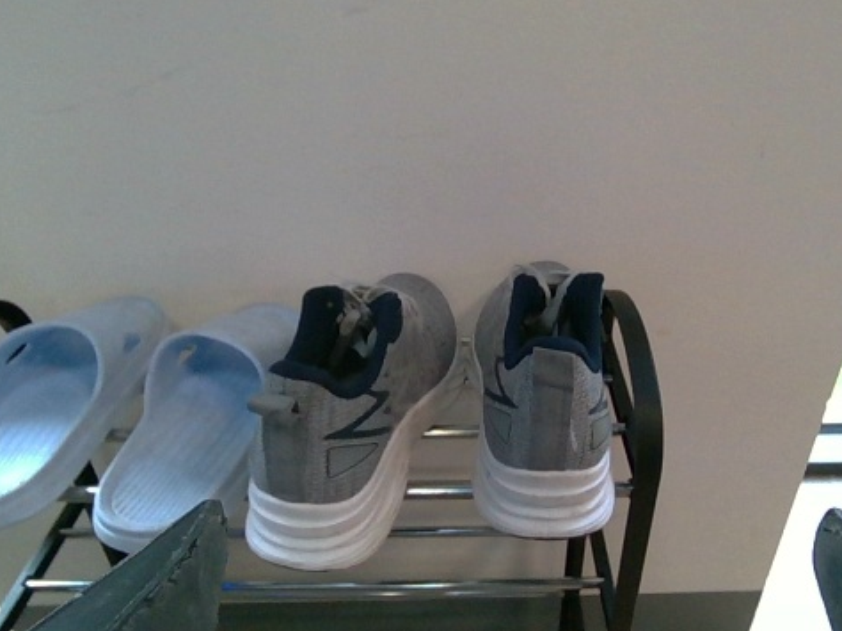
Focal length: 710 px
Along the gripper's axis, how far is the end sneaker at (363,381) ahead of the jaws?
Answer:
23.4 centimeters
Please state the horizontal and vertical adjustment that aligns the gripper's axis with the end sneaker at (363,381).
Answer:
Left: 6.0 centimeters, down: 11.8 centimeters
